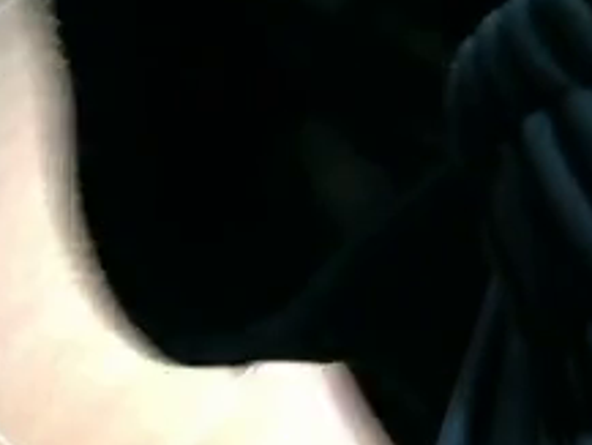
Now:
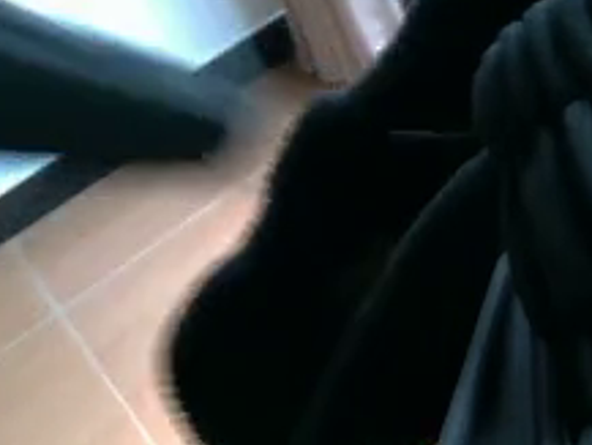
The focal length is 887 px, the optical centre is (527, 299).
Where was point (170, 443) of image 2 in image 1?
out of view
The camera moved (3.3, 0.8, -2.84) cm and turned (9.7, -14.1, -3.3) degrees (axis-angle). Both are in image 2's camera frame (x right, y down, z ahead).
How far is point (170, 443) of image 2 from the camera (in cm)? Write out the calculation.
Same point in image 1: out of view, so can't triangulate
Estimated depth ≈ 143.2 cm
